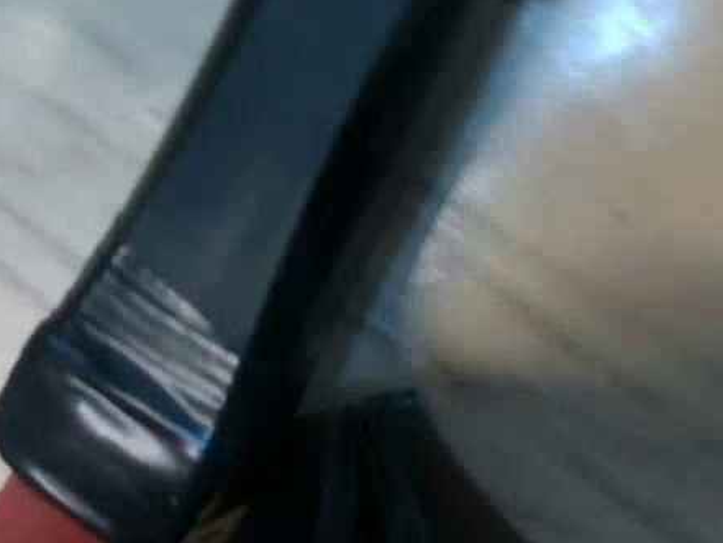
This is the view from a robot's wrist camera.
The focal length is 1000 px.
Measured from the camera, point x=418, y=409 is eleven centimetres away.
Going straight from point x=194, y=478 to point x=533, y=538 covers four centimetres.
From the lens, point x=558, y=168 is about ten centimetres away.
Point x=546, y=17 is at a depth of ten centimetres.
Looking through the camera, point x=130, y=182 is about twelve centimetres away.
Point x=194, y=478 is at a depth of nine centimetres.
